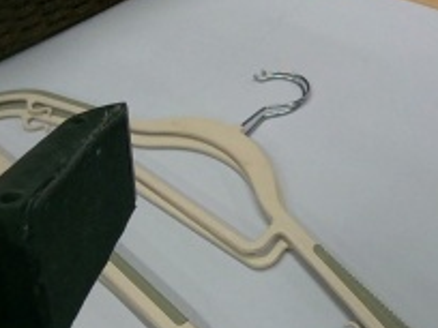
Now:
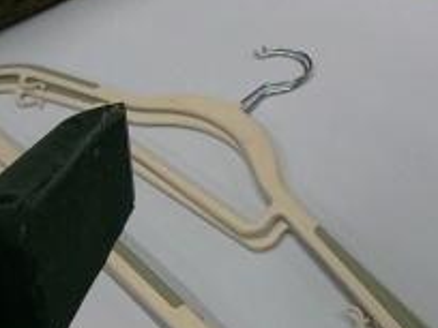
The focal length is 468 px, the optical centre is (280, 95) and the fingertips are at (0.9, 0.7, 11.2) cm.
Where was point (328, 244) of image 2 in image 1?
[326, 262]
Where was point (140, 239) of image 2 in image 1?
[143, 258]
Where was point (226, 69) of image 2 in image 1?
[226, 93]
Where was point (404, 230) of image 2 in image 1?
[401, 247]
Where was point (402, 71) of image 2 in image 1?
[397, 93]
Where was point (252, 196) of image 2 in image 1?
[253, 216]
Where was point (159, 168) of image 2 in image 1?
[162, 189]
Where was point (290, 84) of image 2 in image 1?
[289, 107]
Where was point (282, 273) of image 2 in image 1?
[282, 290]
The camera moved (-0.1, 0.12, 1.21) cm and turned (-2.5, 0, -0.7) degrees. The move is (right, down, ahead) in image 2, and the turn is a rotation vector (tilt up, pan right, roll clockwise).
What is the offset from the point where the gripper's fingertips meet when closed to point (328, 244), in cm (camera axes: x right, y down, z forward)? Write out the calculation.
Same point in image 1: (326, 262)
Lens distortion: small
Corrected for the turn = (326, 262) rotated by (2.5, 0, 0.7) degrees = (323, 240)
Parallax in x = 323 - 328 = -5 px, too small to triangulate
Estimated depth ≈ 24.8 cm
Right of the camera = (x - centre x) * depth / focal length = (328 - 280) * 24.8 / 468 = 2.5 cm
Down from the camera = (y - centre y) * depth / focal length = (244 - 95) * 24.8 / 468 = 7.9 cm
Offset = (right, down, depth) - fingertips = (2.5, 7.9, 24.8) - (0.9, 0.7, 11.2) = (1.6, 7.2, 13.6) cm
Would closing now pinch that exact spot? no
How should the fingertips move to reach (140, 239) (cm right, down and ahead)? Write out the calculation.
Same point in image 1: (143, 258)
Lens distortion: small
Corrected for the turn = (143, 258) rotated by (2.5, 0, 0.7) degrees = (143, 234)
Parallax in y = 234 - 239 = -5 px, too small to triangulate
Estimated depth ≈ 26.3 cm
Right of the camera = (x - centre x) * depth / focal length = (140 - 280) * 26.3 / 468 = -7.9 cm
Down from the camera = (y - centre y) * depth / focal length = (239 - 95) * 26.3 / 468 = 8.1 cm
Offset = (right, down, depth) - fingertips = (-7.9, 8.1, 26.3) - (0.9, 0.7, 11.2) = (-8.8, 7.4, 15.1) cm
Would closing now pinch that exact spot? no
